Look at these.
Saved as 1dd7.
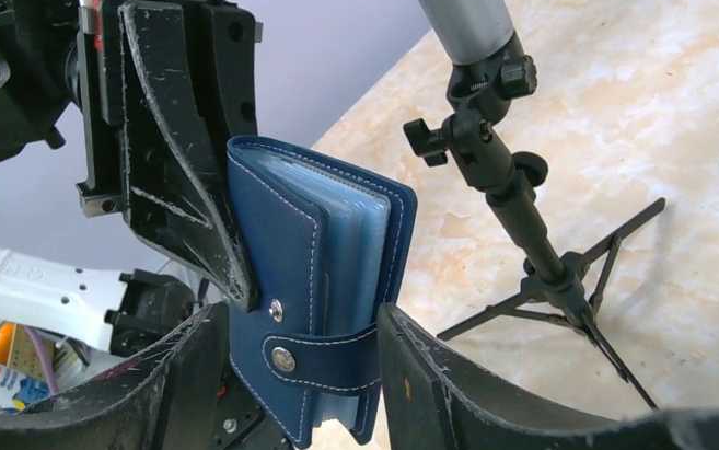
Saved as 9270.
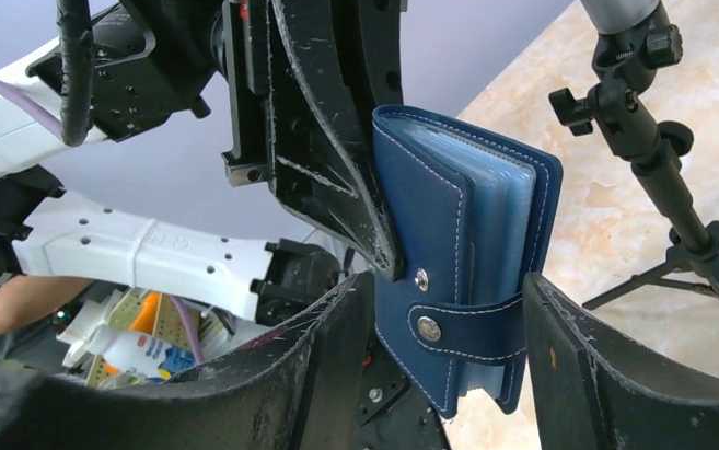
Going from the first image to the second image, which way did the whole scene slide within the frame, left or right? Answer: right
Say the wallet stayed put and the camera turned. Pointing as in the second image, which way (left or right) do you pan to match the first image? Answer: right
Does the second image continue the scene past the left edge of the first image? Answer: yes
